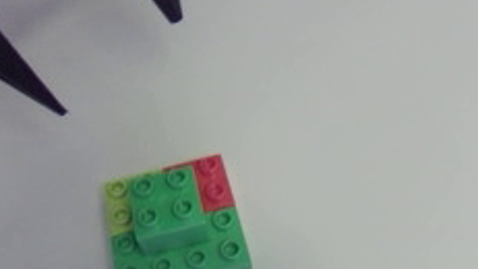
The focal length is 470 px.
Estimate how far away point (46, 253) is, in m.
0.241
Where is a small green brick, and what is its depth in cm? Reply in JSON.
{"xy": [168, 222], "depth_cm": 20.6}
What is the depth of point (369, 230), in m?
0.236
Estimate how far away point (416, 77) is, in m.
0.286
